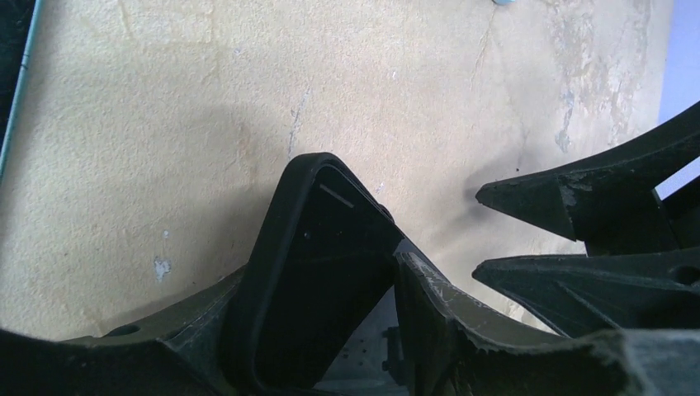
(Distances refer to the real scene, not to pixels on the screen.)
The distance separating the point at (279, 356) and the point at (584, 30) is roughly 0.38 m.
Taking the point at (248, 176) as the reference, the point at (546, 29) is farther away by 0.14 m.
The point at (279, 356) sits 0.10 m from the camera.
